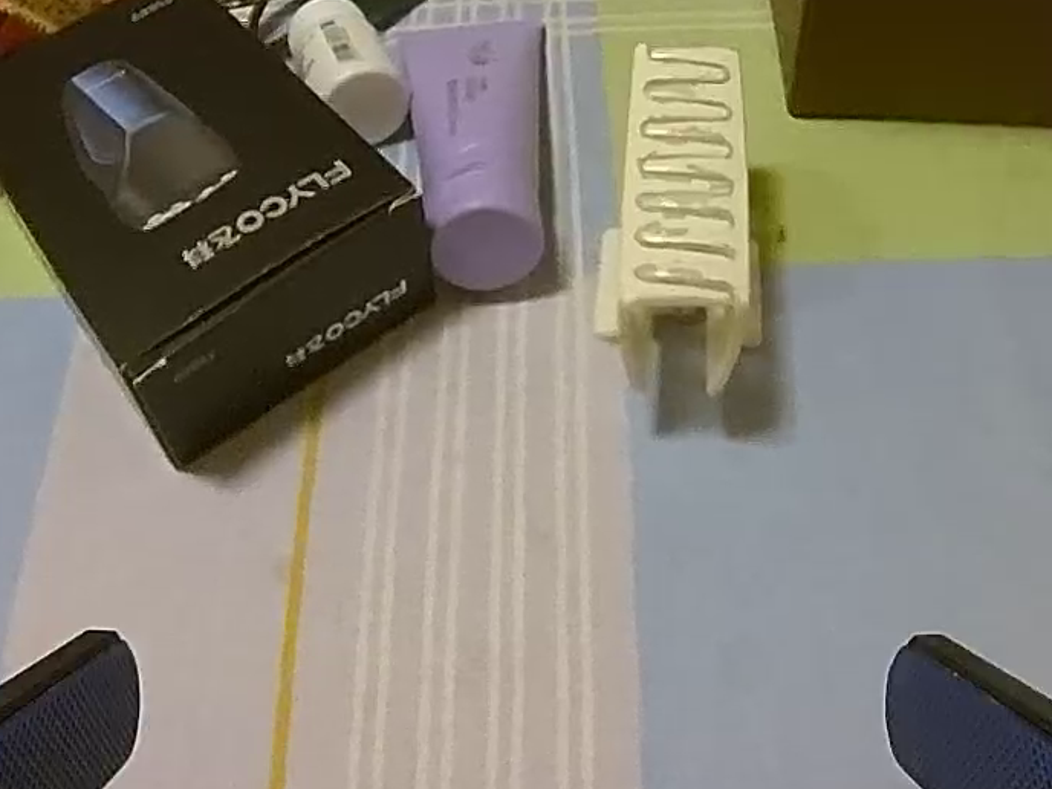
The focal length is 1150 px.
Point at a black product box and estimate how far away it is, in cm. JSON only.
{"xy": [231, 245], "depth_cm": 24.8}
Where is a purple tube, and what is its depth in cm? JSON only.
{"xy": [470, 80], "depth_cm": 30.8}
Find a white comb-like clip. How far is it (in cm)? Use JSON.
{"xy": [682, 245], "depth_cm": 24.0}
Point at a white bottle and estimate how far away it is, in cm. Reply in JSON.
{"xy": [334, 45], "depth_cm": 31.2}
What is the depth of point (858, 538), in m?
0.248
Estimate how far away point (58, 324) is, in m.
0.296
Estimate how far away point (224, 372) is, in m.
0.252
